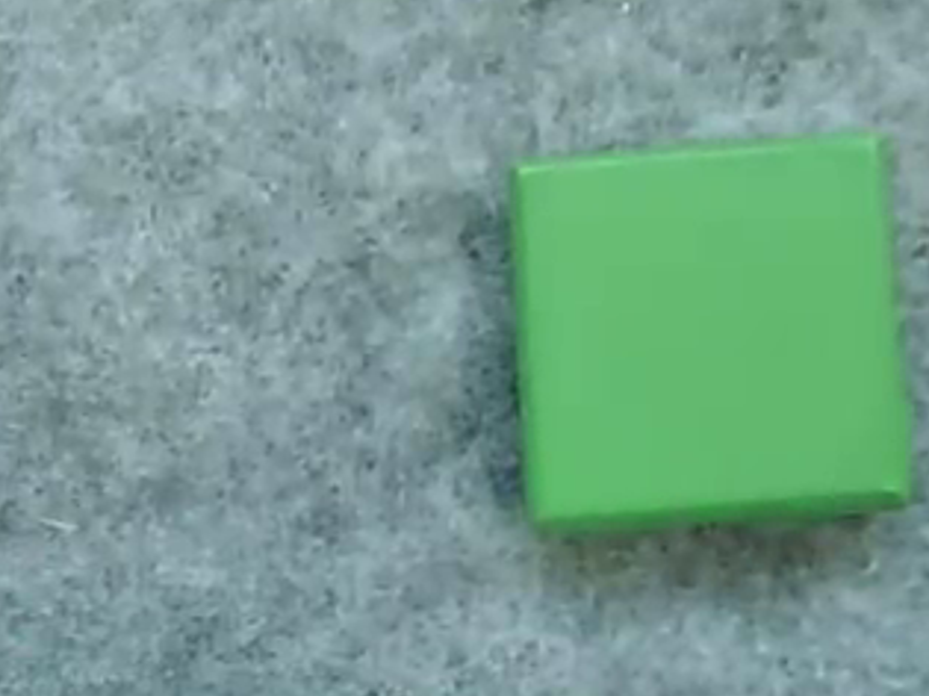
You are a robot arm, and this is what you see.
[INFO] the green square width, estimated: 3.5 cm.
